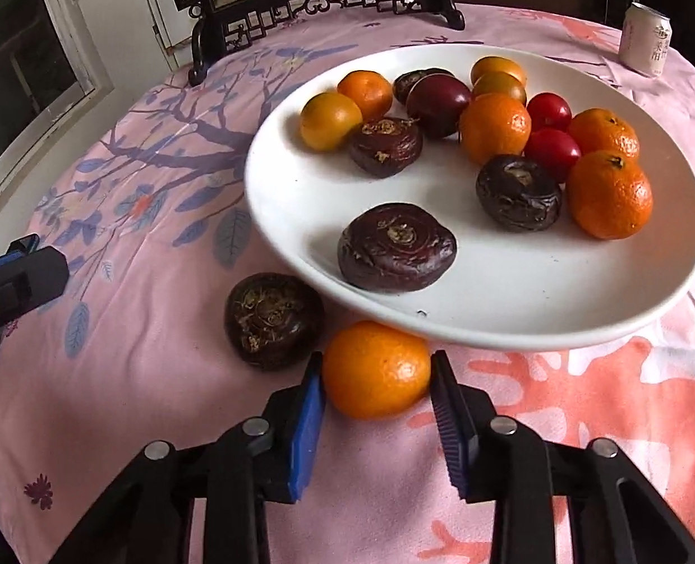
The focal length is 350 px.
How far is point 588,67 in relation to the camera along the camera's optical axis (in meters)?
0.243

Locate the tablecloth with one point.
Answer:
[667,469]

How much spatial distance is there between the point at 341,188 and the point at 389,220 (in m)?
0.059

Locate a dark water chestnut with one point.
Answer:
(272,319)

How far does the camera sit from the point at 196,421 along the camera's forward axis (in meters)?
0.132

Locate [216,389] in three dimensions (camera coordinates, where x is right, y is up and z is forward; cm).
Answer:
(-5.8, -4.7, 13.9)

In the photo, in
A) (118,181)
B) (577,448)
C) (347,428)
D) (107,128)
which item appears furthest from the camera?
(107,128)

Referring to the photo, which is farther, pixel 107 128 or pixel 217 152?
pixel 107 128

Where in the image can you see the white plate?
[583,323]

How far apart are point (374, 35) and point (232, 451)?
457mm

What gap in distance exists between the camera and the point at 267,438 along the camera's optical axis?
0.078 m

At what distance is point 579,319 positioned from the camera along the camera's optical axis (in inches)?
4.09

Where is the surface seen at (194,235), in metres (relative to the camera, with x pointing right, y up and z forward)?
(-0.095, 0.028, 0.198)

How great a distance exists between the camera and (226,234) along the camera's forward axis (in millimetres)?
192

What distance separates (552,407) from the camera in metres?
0.105

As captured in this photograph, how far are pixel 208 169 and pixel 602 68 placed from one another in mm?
404

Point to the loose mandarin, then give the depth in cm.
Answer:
[376, 368], 10.2 cm

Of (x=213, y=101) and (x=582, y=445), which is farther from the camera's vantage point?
(x=213, y=101)

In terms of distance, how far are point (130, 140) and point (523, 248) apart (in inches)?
17.24

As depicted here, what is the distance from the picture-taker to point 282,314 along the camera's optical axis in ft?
0.427

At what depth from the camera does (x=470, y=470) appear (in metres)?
0.068
